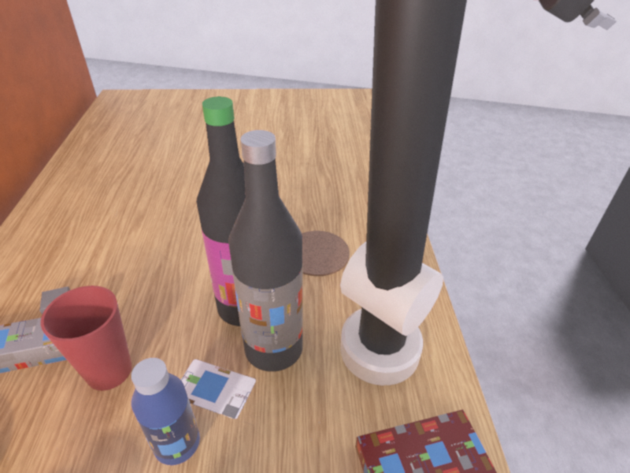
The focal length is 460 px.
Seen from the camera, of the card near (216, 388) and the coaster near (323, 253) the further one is the coaster.
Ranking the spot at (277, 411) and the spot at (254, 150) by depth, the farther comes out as the spot at (277, 411).
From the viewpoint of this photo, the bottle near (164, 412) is 42 cm away.
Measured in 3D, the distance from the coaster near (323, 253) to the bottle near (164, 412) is 36 cm.
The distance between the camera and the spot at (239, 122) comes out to 106 cm.
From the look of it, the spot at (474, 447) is 47 cm from the camera.
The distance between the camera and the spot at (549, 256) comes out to 210 cm.
